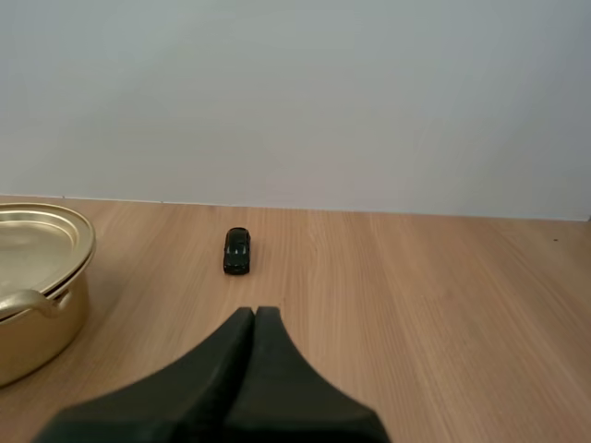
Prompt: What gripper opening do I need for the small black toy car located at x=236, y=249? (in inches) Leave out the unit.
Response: 1.0

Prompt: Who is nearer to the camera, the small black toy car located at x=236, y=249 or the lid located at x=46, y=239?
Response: lid

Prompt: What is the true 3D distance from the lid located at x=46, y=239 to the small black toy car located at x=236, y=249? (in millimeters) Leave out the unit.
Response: 168

